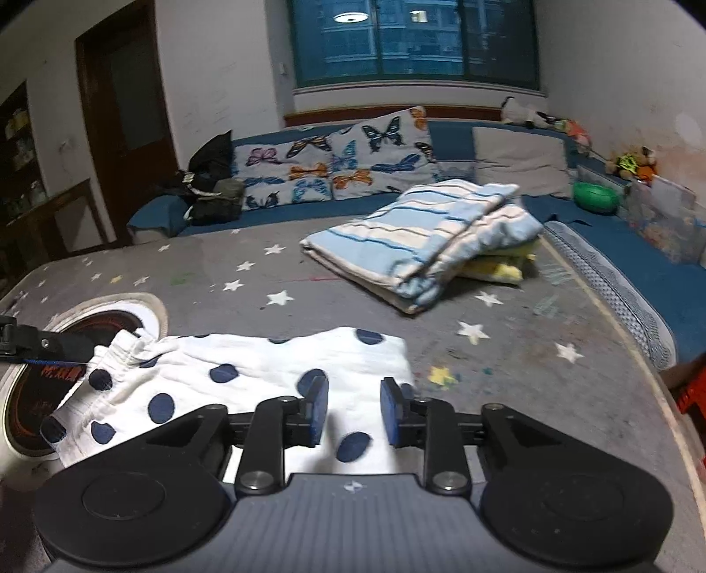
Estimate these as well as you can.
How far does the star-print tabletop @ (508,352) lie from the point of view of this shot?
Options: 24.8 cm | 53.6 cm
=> 24.8 cm
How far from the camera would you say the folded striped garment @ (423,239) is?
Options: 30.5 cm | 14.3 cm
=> 30.5 cm
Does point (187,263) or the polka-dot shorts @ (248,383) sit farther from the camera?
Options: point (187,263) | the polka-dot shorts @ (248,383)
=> point (187,263)
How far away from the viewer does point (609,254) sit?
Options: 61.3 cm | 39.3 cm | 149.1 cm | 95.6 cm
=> 95.6 cm
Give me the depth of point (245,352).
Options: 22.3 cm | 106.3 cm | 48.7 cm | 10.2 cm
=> 22.3 cm
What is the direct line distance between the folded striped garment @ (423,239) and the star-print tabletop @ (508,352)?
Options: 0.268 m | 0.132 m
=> 0.132 m
